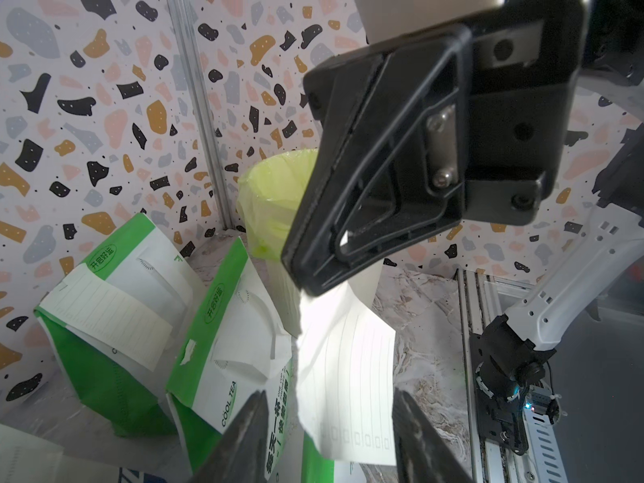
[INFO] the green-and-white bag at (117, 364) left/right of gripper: Left.
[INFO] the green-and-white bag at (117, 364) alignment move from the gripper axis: Left 26.0cm, down 17.5cm.
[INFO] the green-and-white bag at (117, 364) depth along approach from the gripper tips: 17.3cm.
